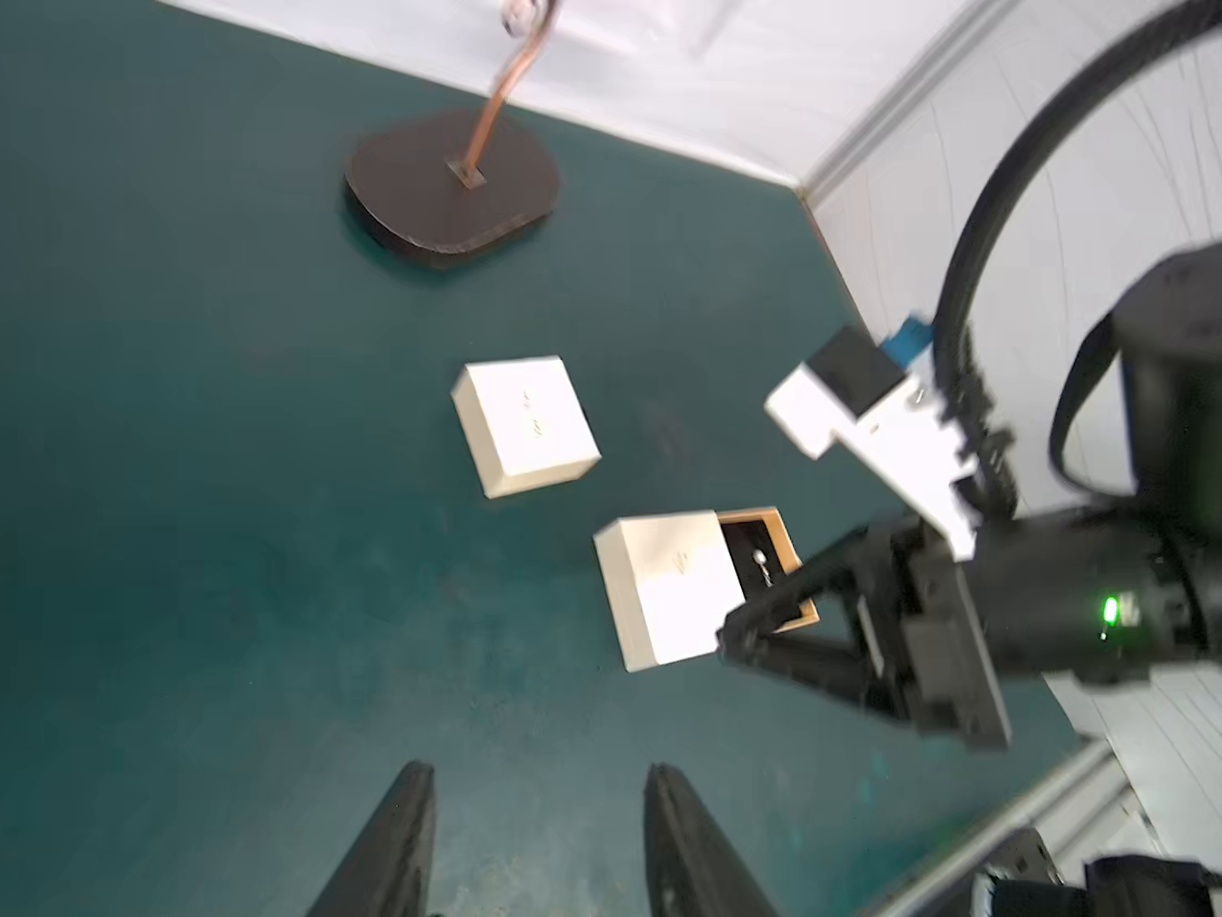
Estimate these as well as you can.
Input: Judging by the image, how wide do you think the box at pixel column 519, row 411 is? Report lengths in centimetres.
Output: Maybe 8.2 cm.
